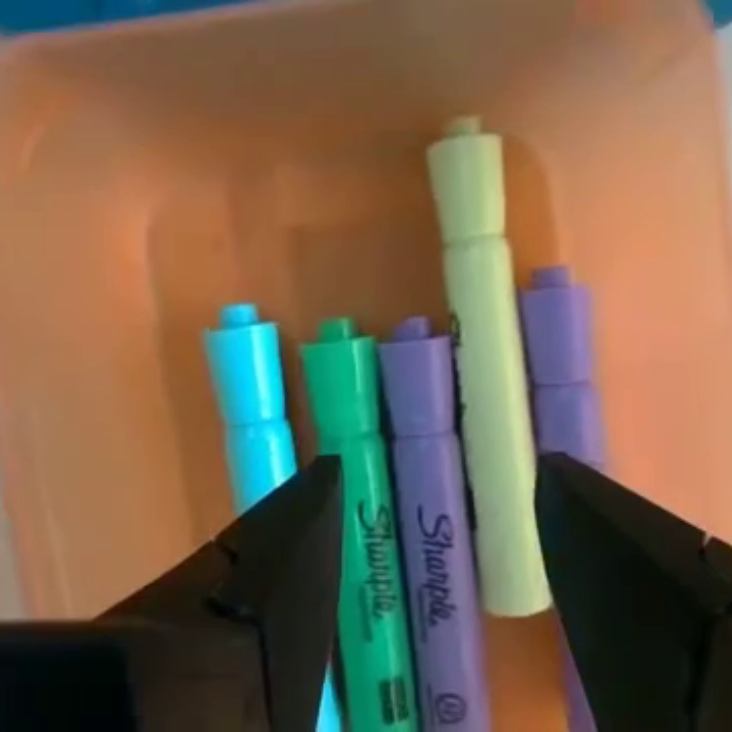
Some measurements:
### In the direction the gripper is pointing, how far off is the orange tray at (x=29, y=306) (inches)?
Looks like 2.9 inches.

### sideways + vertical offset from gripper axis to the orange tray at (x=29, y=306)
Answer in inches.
You'd go 4.2 inches left and 0.3 inches up.

